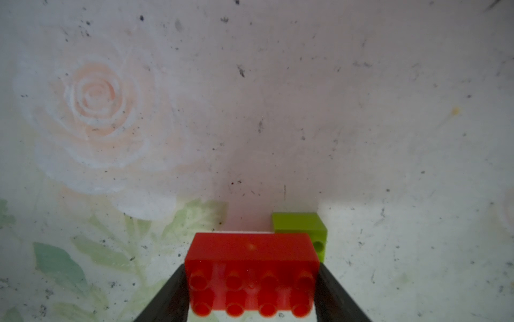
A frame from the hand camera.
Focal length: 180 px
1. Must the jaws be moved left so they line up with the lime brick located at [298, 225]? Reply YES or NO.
NO
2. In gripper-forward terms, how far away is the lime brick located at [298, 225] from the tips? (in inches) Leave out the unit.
0.9
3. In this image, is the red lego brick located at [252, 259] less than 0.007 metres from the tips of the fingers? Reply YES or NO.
NO
